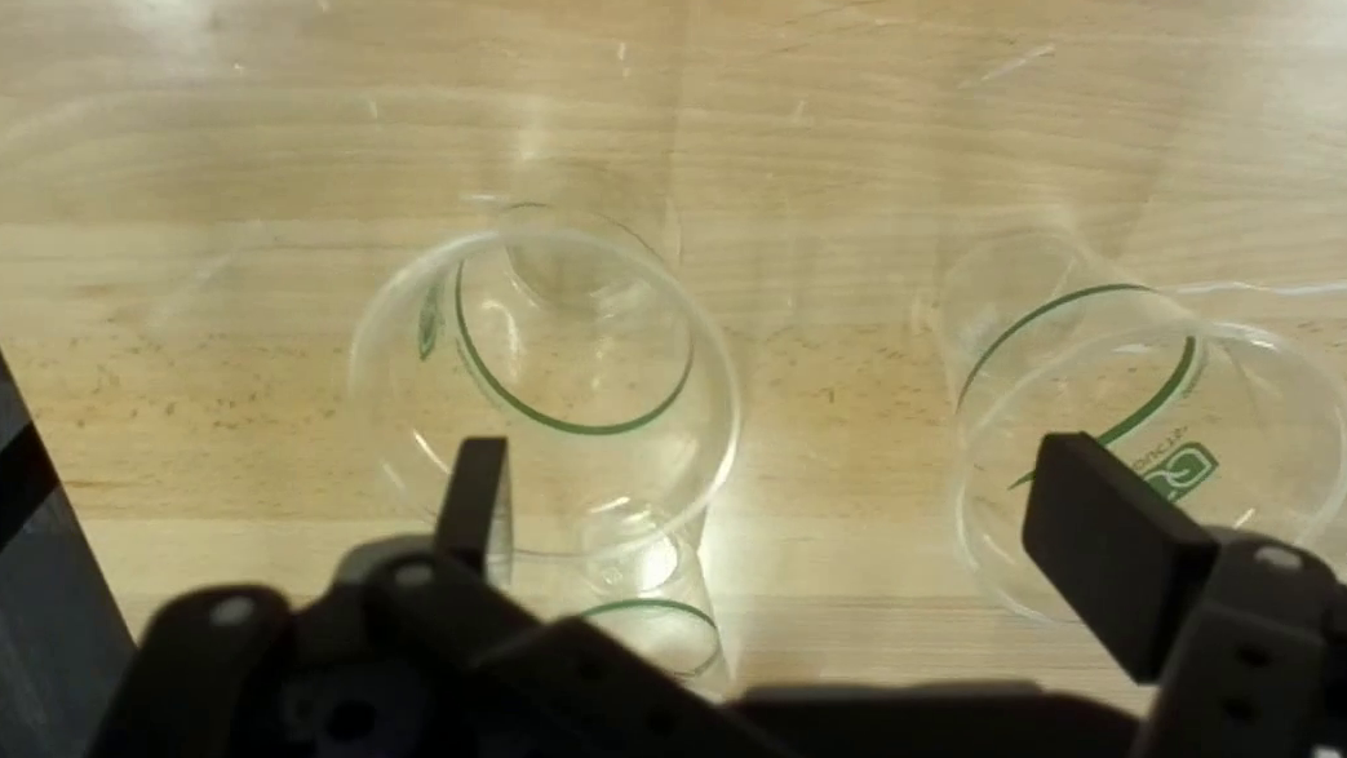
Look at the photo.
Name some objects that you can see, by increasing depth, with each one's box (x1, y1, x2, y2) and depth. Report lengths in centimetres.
1. clear plastic cup: [349, 223, 740, 559], 34.7 cm
2. clear plastic cup: [572, 535, 730, 697], 40.1 cm

